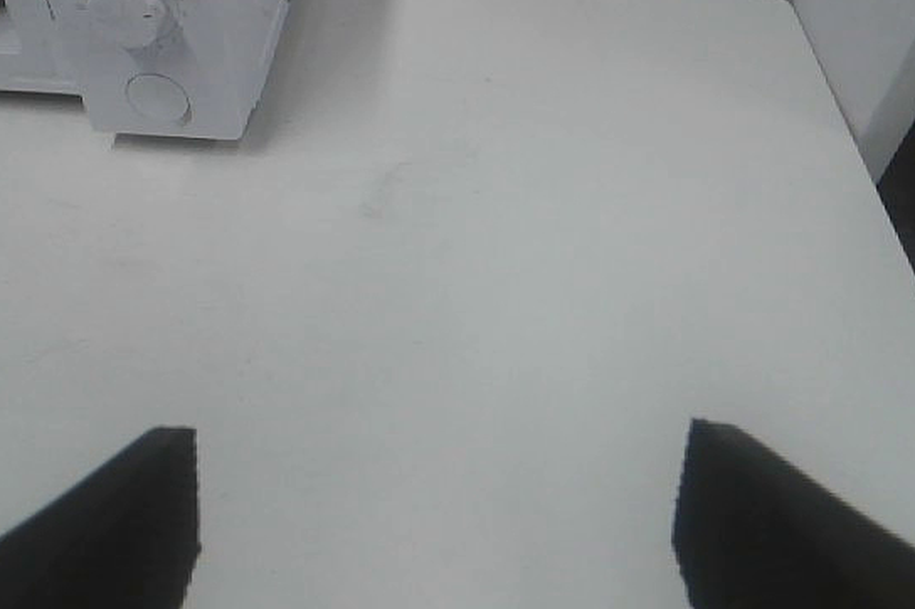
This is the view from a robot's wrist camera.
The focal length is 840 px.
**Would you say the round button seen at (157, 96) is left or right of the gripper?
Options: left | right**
left

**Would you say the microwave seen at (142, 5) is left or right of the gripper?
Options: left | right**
left

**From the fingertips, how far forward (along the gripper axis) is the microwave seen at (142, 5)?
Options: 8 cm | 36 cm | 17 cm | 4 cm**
36 cm

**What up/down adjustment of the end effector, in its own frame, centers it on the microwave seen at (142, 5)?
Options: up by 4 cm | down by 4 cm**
up by 4 cm

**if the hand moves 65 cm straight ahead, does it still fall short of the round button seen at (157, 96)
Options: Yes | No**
No

